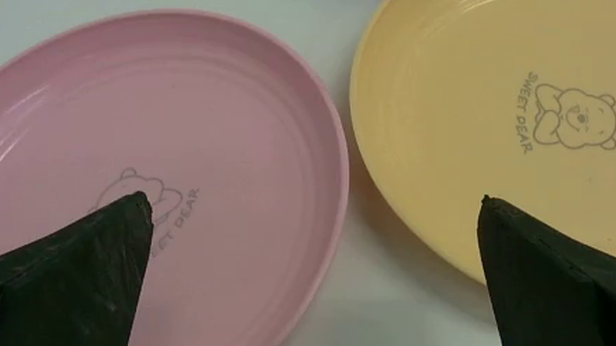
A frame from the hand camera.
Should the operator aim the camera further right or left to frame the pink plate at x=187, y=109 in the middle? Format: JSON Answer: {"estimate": "left"}
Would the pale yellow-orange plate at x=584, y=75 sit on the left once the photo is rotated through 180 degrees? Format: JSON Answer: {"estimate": "yes"}
